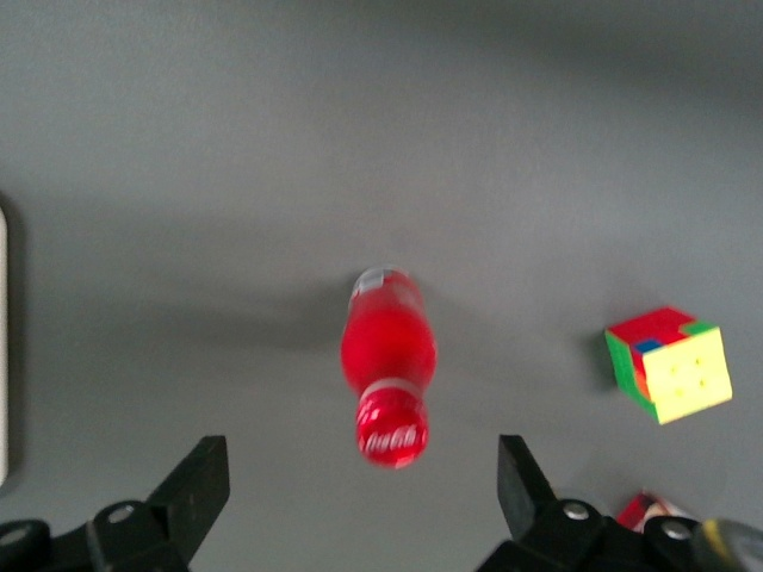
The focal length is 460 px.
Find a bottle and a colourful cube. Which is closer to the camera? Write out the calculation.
Bottle: at (389, 364), depth ≈ 20.8 cm
Colourful cube: at (668, 364), depth ≈ 32.4 cm
Comparison: 20.8 < 32.4
Answer: bottle
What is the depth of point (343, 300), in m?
0.358
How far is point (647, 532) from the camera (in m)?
0.089
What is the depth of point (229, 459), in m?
0.387
